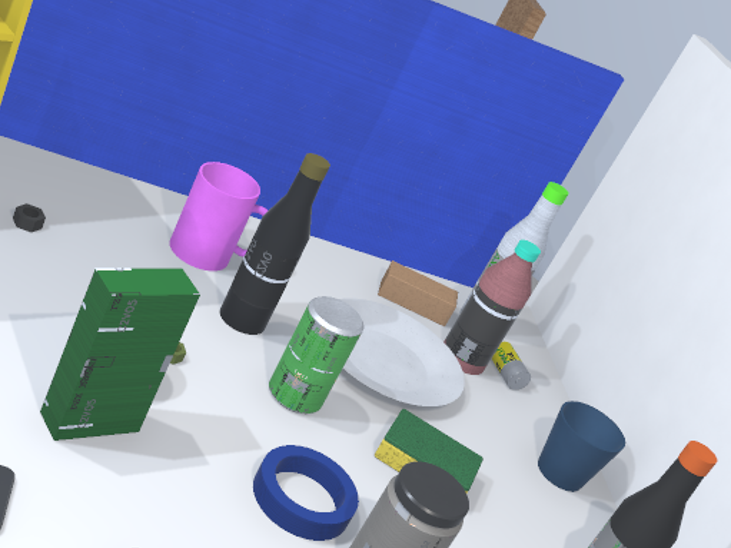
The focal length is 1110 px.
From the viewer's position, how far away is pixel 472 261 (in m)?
1.839

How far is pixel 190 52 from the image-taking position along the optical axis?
1.577 metres

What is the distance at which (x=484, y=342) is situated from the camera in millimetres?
1450

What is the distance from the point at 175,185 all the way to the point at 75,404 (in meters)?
0.717

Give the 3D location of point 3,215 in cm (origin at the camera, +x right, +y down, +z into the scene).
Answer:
(-43.3, -7.0, 130.6)

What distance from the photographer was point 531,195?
178.4 centimetres

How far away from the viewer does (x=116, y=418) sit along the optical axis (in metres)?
1.070

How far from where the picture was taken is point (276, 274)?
1285mm

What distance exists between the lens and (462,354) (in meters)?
1.463

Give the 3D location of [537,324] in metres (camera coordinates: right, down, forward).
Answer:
(0.254, 0.074, 1.680)

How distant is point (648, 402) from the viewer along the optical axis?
1374 mm

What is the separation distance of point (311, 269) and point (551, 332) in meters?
0.371

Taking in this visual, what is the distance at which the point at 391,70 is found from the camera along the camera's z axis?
163.4 cm

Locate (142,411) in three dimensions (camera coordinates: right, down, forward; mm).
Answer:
(-218, 135, 1084)
